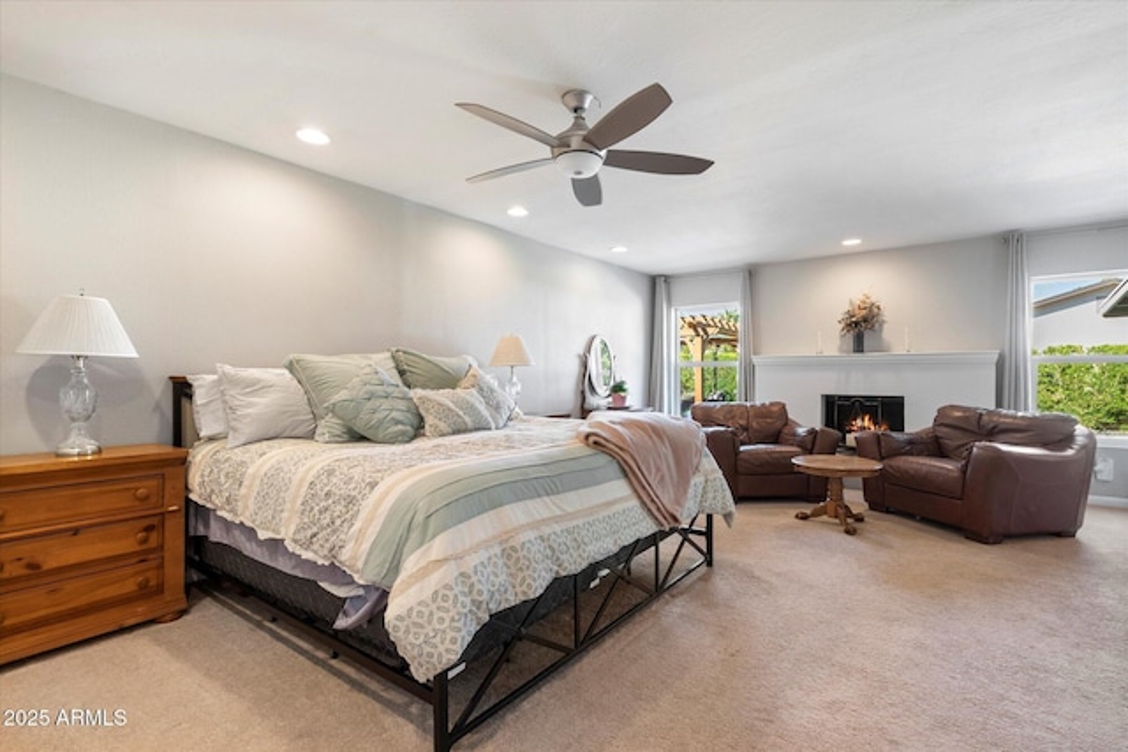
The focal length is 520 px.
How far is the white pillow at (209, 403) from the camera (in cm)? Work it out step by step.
Edges: (202, 374), (213, 439)
Physical size ≈ 35.7 cm
Apparent size = √((213 - 202)² + (439 - 374)²) = 66 px
Distance = focal length · physical size / apparent size = 520 · 35.7 / 66 = 281.3 cm
